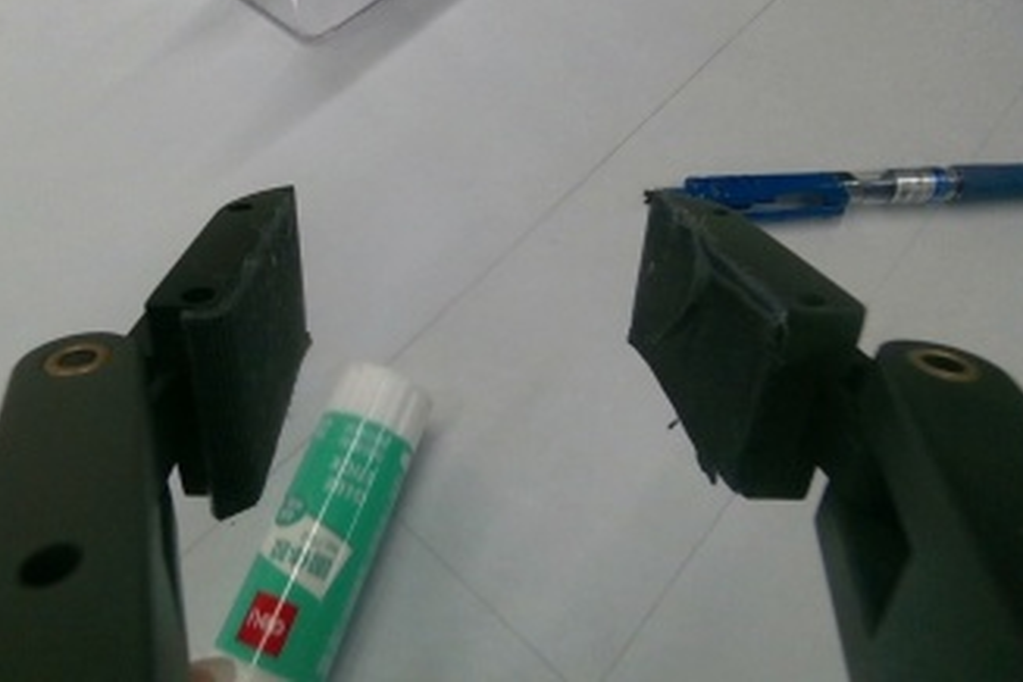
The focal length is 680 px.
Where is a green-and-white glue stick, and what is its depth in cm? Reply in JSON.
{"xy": [333, 533], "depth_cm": 14.9}
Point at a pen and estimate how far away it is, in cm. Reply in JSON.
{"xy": [890, 186], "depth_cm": 21.4}
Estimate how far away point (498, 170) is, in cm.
23.0
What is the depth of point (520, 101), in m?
0.246
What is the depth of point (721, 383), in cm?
9.2
